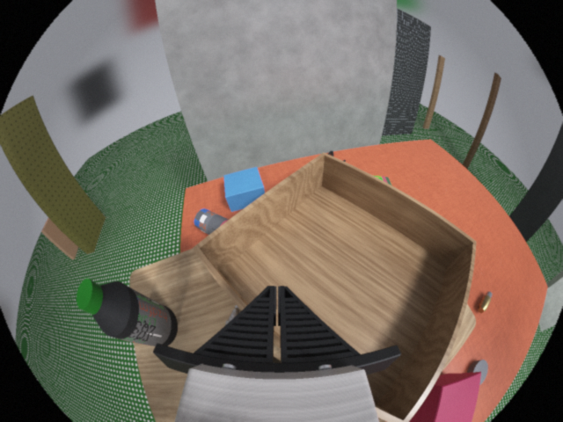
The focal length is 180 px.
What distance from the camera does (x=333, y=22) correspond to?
1.067 feet

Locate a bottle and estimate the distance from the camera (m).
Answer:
(127, 313), 0.105 m

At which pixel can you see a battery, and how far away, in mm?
[208, 221], 240 mm

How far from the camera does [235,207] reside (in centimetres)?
28.6

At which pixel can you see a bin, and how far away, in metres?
(354,270), 0.209 metres

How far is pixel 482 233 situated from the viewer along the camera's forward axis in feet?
0.683

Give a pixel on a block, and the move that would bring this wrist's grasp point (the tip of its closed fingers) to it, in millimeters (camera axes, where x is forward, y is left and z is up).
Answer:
[243,188], offset (173, 55, 83)

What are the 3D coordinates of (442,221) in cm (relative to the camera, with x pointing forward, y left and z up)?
(17.0, -20.2, -1.3)

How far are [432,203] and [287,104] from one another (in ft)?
1.585

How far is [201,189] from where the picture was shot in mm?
338

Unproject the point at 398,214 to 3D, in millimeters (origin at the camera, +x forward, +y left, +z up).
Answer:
(222, -164, -6)

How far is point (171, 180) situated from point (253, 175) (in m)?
1.605

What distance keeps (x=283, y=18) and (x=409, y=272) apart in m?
0.633

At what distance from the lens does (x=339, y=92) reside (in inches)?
20.38

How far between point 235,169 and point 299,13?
0.561 metres

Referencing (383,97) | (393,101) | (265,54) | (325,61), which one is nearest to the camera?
(265,54)

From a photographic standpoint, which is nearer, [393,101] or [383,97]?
[383,97]

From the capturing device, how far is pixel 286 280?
0.209 m

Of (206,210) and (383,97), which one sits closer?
(206,210)

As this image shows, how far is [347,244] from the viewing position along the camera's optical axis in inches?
9.20

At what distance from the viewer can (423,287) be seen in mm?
177
